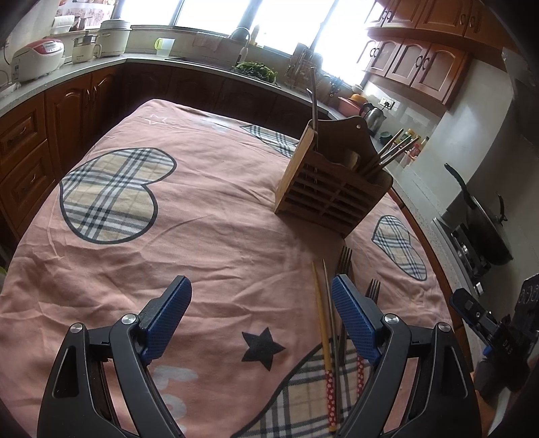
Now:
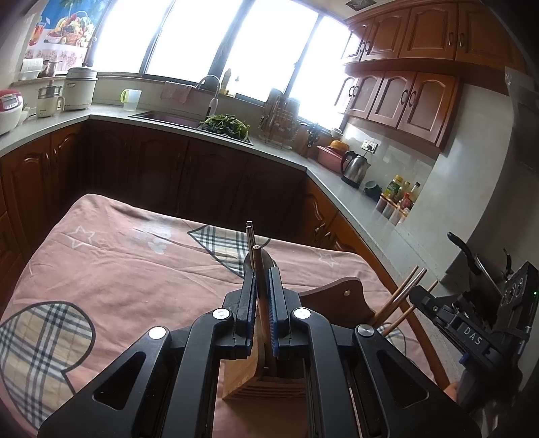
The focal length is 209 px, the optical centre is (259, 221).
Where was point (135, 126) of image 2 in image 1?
[173, 67]
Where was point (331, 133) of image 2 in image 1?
[352, 87]
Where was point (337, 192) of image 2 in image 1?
hidden
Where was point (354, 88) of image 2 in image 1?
[375, 49]
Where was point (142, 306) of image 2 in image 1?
[214, 153]
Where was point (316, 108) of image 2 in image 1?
[339, 64]
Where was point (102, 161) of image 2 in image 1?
[138, 98]
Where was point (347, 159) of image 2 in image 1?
[365, 110]
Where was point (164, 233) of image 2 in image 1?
[222, 124]
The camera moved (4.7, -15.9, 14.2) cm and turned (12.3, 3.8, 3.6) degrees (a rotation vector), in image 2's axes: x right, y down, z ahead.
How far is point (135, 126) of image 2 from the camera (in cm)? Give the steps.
Match in image 1: (173, 67)
Lens distortion: too large to triangulate
Depth by eye ≈ 93.0 cm
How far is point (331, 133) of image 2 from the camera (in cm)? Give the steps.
Match in image 1: (352, 87)
Lens distortion: too large to triangulate
Depth by eye ≈ 174.9 cm
